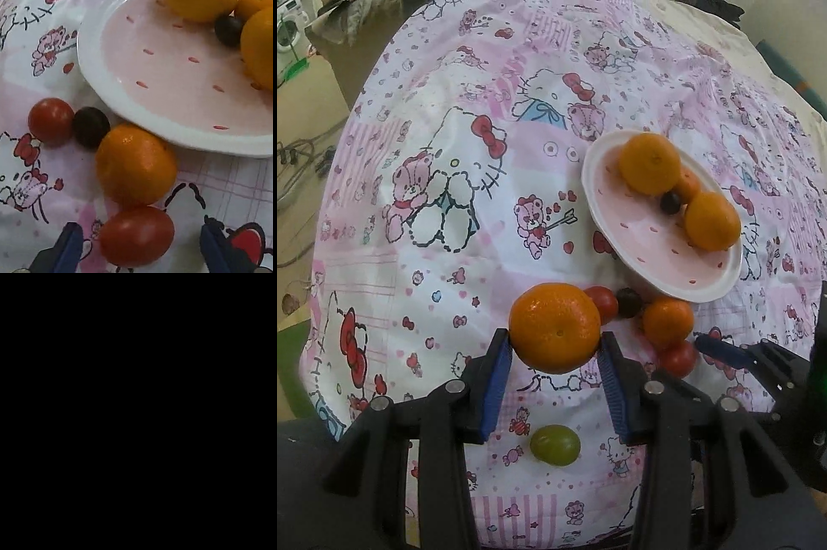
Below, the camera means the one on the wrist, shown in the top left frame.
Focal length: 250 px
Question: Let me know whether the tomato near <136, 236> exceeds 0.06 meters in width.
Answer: nope

